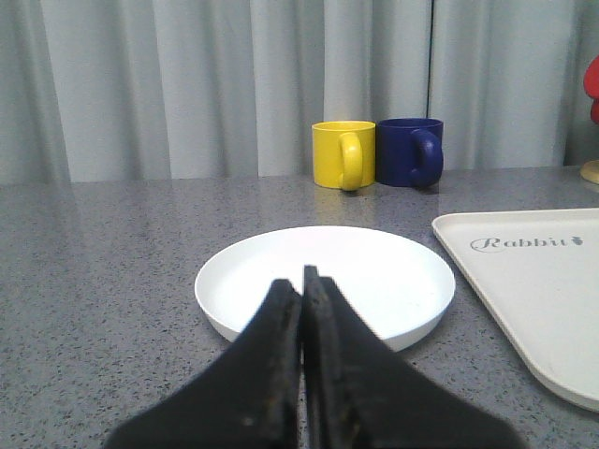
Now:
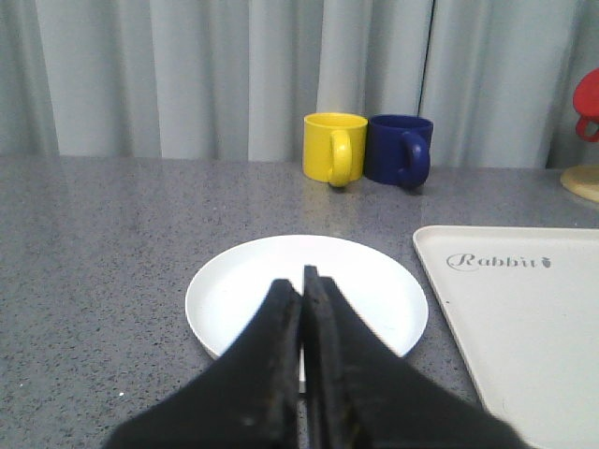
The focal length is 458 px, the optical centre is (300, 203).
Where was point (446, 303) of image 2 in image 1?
[476, 280]
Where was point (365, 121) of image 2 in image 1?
[373, 124]
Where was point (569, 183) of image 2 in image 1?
[590, 175]
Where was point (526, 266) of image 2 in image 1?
[556, 245]
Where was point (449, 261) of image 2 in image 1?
[473, 245]
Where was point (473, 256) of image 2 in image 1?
[497, 240]
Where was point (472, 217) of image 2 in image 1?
[492, 208]
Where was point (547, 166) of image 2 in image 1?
[565, 164]
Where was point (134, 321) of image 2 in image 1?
[142, 312]
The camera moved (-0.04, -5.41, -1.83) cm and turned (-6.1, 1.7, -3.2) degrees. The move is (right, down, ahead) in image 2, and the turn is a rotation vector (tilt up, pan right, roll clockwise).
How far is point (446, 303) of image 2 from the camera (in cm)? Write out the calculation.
In image 1: (476, 280)
Lens distortion: small
Corrected for the turn = (476, 280) rotated by (6.1, -1.7, 3.2) degrees = (455, 239)
Parallax in y = 239 - 303 = -64 px
Pixels from centre = 239 - 203 = 36 px
Depth = (focal length * move down - pixels from centre * move ahead) / parallax = (458 * (-5.41) - 36 * (-1.83)) / (-64) = (-2477.78 - (-65.88)) / (-64) = -2411.9 / (-64) = 37.7 cm
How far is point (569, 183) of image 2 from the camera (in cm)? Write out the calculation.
In image 1: (590, 175)
Lens distortion: small
Corrected for the turn = (590, 175) rotated by (6.1, -1.7, 3.2) degrees = (577, 142)
Parallax in y = 142 - 183 = -41 px
Pixels from centre = 142 - 203 = -61 px
Depth = (focal length * move down - pixels from centre * move ahead) / parallax = (458 * (-5.41) - (-61) * (-1.83)) / (-41) = (-2477.78 - 111.63) / (-41) = -2589.41 / (-41) = 63.2 cm
